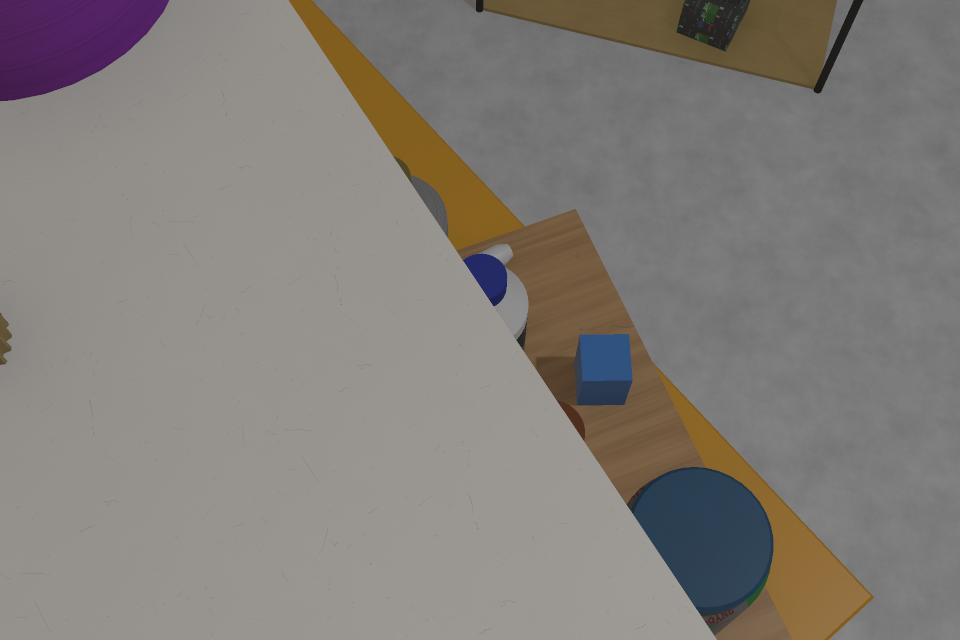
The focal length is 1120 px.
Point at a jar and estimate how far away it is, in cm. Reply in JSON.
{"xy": [708, 538], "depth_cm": 58.9}
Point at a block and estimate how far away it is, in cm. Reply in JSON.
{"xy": [603, 369], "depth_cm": 70.2}
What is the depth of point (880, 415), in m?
1.67
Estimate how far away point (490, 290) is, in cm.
64.4
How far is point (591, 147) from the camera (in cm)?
186.6
